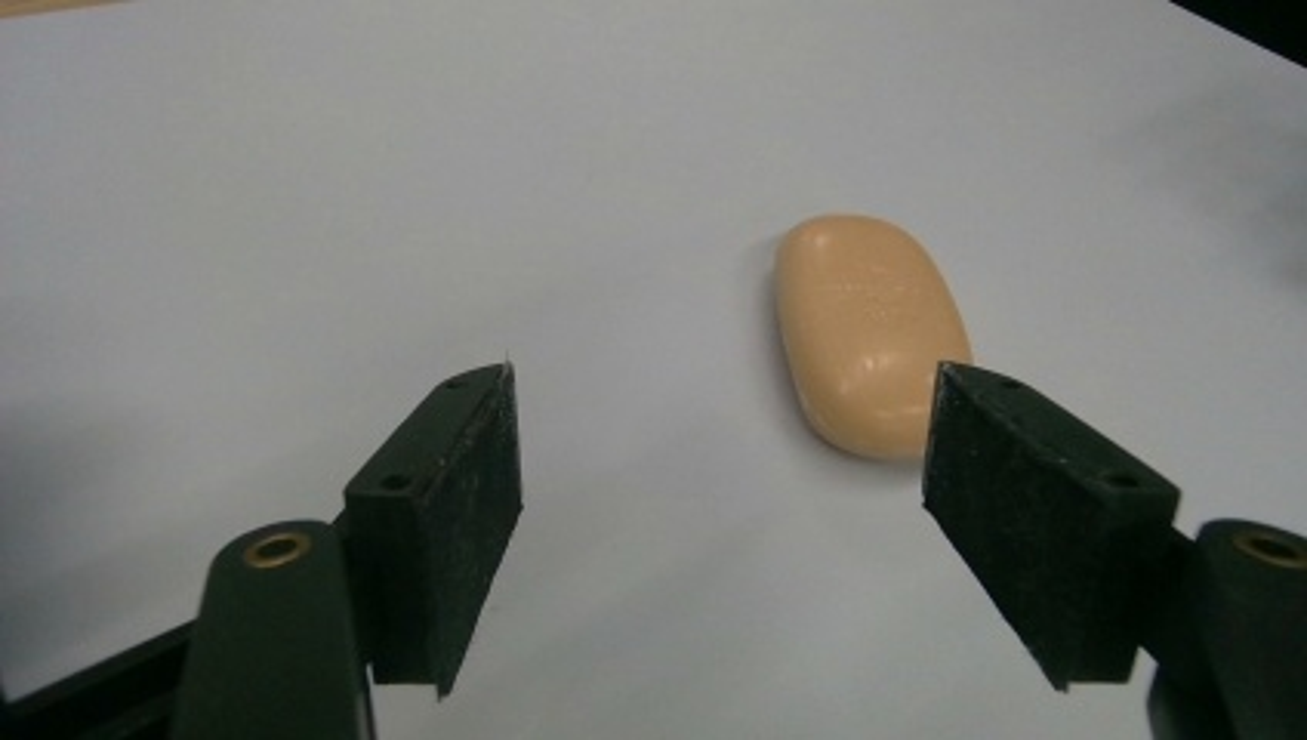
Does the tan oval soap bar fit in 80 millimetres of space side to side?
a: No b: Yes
b: Yes
